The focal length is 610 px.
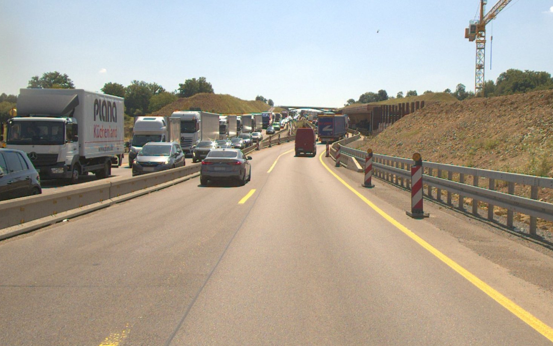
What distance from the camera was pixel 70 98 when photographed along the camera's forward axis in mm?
24519

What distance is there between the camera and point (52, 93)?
25.1 metres

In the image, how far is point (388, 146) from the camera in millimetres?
54890

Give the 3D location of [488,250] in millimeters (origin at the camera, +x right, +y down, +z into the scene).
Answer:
(3479, 1218, 9817)

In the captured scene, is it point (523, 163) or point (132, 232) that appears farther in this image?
point (523, 163)

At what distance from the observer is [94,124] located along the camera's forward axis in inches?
1033

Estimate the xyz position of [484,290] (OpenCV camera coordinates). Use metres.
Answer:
(2.35, 1.27, 6.80)

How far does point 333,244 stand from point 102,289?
4.27 meters

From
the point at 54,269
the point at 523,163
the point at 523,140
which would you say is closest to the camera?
the point at 54,269

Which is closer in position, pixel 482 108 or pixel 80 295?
pixel 80 295

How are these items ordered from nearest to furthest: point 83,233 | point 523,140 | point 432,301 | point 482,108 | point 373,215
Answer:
point 432,301 < point 83,233 < point 373,215 < point 523,140 < point 482,108

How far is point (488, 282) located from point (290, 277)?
240cm

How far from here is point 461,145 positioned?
3774 centimetres

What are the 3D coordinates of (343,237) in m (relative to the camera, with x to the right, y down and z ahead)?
(1.22, 1.12, 11.04)

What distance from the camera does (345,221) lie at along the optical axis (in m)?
13.4

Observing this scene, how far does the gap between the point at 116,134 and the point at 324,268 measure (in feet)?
76.3

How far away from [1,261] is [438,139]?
128 feet

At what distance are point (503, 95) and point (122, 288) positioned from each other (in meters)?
41.8

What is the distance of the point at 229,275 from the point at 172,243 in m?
2.82

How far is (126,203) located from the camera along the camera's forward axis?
675 inches

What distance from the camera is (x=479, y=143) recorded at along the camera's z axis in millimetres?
34142

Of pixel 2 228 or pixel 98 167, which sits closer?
pixel 2 228

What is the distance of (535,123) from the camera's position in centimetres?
3098
